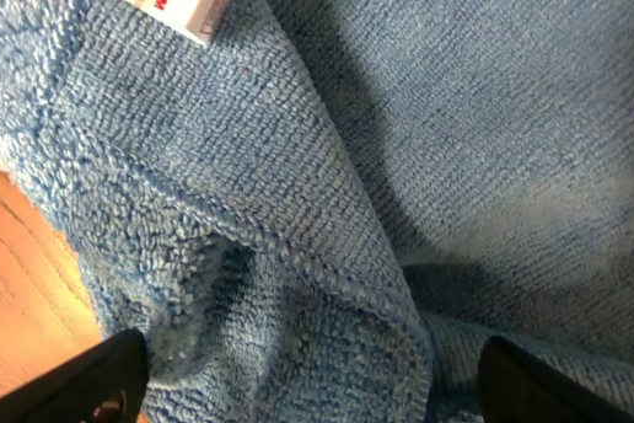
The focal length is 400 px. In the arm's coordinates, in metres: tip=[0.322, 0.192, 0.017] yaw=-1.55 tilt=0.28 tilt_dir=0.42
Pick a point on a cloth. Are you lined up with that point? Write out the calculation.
Cloth: at (381, 183)
Where the gripper would land: (310, 362)
Offset right in the picture ≈ 0.016 m
Offset up in the picture ≈ 0.042 m
Picture right, in the arm's axes = (cos(yaw), sin(yaw)) = (cos(-1.55), sin(-1.55)) = (0.021, -1.000)
Picture up, in the arm's axes = (-sin(yaw), cos(yaw)) = (1.000, 0.021)
Move = offset right × picture right + offset up × picture up = 0.016 × (0.021, -1.000) + 0.042 × (1.000, 0.021) = (0.042, -0.015) m
New position = tip + move = (0.322, 0.192) + (0.042, -0.015) = (0.364, 0.177) m
Length of the move = √(0.042² + (-0.015)²) = 0.045 m
Lined up (within 0.02 m)? 0.045 ≥ 0.02, so no
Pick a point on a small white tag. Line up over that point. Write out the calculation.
Small white tag: at (182, 20)
Where the gripper would land: (310, 362)
Offset right in the picture ≈ -0.026 m
Offset up in the picture ≈ 0.077 m
Picture right, in the arm's axes = (cos(yaw), sin(yaw)) = (cos(-1.55), sin(-1.55)) = (0.021, -1.000)
Picture up, in the arm's axes = (-sin(yaw), cos(yaw)) = (1.000, 0.021)
Move = offset right × picture right + offset up × picture up = -0.026 × (0.021, -1.000) + 0.077 × (1.000, 0.021) = (0.076, 0.028) m
New position = tip + move = (0.322, 0.192) + (0.076, 0.028) = (0.398, 0.220) m
Length of the move = √(0.076² + 0.028²) = 0.081 m
Lined up before the move (within 0.02 m)? 0.081 ≥ 0.02, so no
